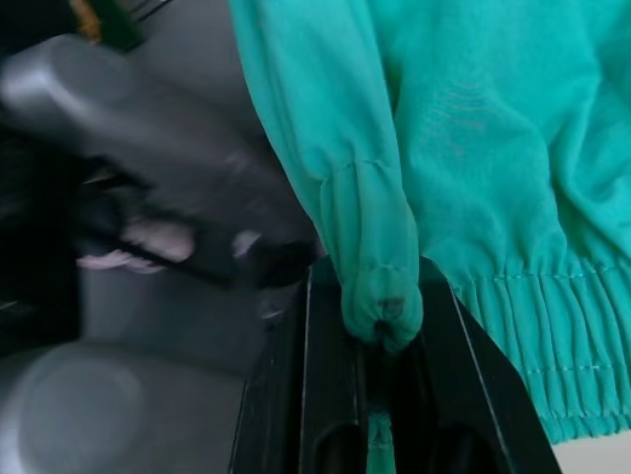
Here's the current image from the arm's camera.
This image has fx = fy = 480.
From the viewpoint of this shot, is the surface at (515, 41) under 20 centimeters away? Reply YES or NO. YES.
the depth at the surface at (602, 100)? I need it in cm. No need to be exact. 12 centimeters.
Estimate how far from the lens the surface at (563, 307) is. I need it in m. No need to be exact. 0.10 meters.
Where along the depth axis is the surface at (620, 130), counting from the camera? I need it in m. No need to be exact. 0.11 meters.
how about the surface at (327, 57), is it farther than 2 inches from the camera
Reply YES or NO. YES.
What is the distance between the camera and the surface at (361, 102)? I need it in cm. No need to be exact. 8 centimeters.
